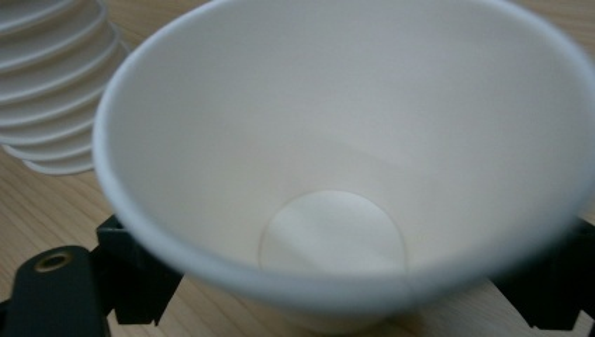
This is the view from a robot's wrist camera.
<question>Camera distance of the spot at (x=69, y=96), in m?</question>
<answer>About 0.150 m.</answer>
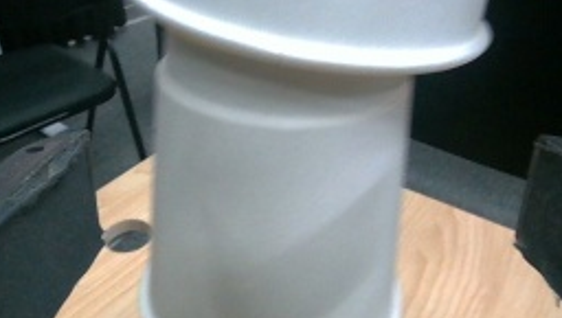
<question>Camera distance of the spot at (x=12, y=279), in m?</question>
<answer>About 0.069 m.</answer>
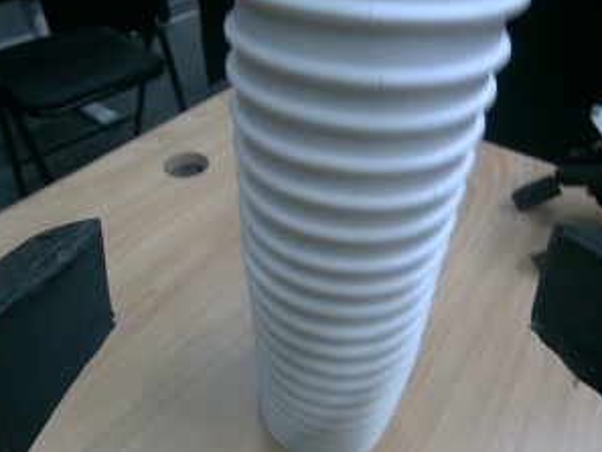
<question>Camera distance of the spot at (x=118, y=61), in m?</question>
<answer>About 1.089 m.</answer>
